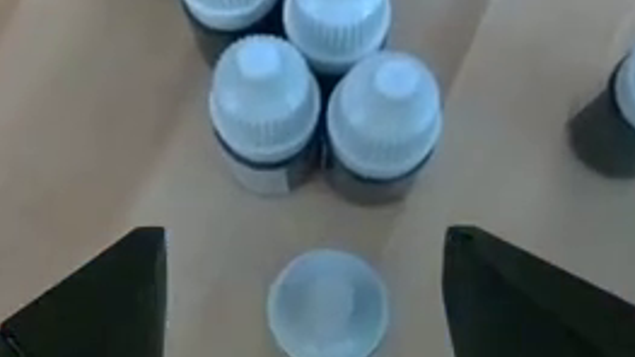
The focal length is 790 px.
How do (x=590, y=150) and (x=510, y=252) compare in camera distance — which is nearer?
(x=510, y=252)

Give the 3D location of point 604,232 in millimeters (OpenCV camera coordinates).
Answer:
(53, 10, 152)

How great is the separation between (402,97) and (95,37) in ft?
0.247

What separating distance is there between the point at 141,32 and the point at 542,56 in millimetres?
81

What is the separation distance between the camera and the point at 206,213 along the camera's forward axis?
152 millimetres

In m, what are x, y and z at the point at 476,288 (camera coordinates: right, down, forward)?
(0.019, 0.013, 0.097)

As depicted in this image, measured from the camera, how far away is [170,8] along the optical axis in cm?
16.1

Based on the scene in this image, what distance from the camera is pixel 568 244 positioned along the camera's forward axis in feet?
0.496

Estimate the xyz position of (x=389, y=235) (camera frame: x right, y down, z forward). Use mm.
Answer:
(13, 11, 151)

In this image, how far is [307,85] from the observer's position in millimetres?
118

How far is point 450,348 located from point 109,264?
7.6 centimetres

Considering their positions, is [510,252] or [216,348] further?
[216,348]

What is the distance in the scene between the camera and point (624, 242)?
0.151 meters

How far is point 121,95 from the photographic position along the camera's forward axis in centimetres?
15.7

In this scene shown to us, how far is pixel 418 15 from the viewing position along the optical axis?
162 millimetres

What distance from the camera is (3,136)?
0.155m

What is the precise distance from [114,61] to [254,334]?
0.203 ft

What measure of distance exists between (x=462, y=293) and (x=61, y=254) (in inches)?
3.27

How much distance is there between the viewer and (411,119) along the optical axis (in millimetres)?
118

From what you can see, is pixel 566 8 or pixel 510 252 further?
pixel 566 8
